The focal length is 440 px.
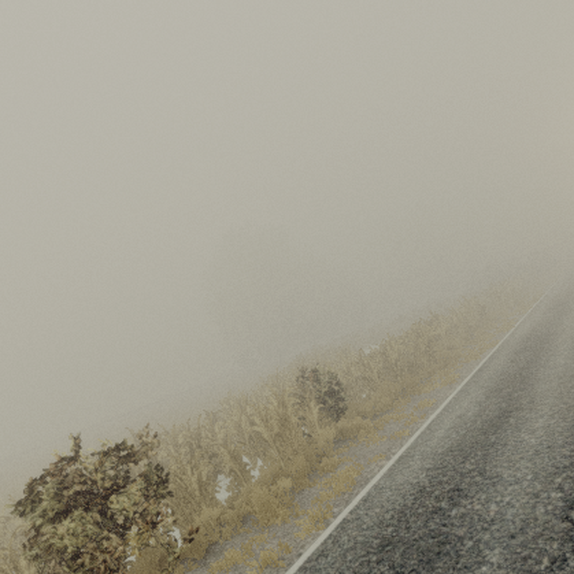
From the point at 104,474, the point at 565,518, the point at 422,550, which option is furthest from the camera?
the point at 104,474

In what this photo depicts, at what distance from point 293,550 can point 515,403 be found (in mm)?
5186

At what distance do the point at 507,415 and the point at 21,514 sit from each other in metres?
7.94

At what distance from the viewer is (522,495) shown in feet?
15.5

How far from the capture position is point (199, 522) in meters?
7.50

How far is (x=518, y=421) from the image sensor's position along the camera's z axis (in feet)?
23.3

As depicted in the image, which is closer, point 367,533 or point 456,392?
point 367,533

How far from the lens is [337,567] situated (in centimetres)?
483

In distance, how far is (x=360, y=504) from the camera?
6.38 meters

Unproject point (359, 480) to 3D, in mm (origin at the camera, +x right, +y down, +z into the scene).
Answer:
(1387, 3685, 7818)

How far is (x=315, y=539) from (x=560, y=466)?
360 cm

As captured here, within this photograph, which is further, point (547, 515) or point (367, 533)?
point (367, 533)

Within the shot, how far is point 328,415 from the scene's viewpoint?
41.4ft

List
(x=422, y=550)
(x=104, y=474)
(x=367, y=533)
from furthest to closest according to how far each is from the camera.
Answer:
(x=104, y=474), (x=367, y=533), (x=422, y=550)

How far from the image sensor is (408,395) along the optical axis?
12.8 meters

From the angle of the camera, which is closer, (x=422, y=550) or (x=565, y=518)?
(x=565, y=518)

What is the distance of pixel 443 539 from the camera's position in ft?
14.7

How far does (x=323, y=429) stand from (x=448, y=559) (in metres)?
6.15
